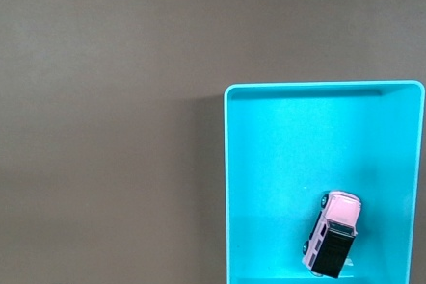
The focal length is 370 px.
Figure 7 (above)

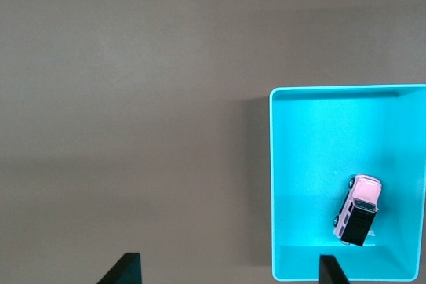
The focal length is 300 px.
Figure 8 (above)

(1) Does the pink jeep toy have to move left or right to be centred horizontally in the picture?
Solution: left
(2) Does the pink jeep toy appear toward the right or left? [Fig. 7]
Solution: right
